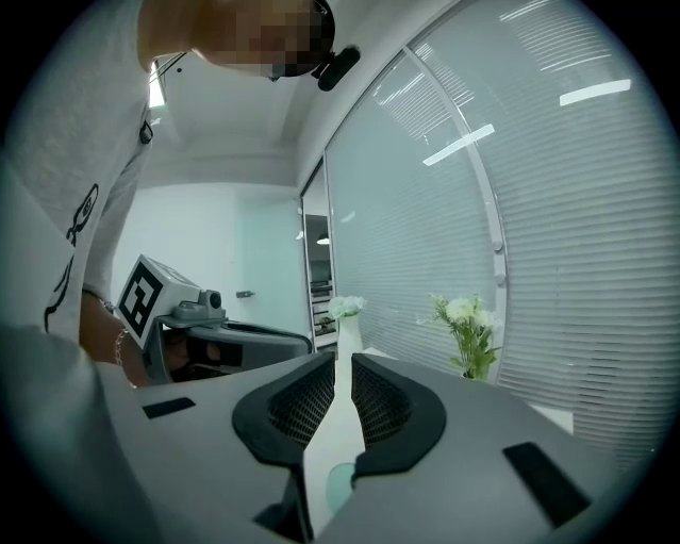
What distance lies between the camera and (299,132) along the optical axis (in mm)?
2044

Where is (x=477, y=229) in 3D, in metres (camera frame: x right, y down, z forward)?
(0.437, -0.136, 0.408)

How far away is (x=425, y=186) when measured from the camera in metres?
0.560

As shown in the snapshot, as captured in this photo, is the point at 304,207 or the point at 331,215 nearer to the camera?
the point at 331,215

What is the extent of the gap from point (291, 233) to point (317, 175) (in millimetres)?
818

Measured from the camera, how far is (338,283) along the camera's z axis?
1230mm

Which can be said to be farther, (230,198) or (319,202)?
(319,202)

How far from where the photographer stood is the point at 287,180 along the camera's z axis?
212.7 centimetres

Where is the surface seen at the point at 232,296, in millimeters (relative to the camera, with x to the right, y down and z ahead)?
(-1270, 290, 1678)

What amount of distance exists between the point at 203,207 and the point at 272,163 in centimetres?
118.6

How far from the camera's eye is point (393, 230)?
28.93 inches

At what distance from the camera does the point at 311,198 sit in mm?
2167

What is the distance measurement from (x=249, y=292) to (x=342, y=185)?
1530mm

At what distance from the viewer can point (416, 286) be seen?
0.640 metres

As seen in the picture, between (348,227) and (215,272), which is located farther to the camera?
(215,272)

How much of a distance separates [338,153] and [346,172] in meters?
0.251

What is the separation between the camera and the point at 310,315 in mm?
2048
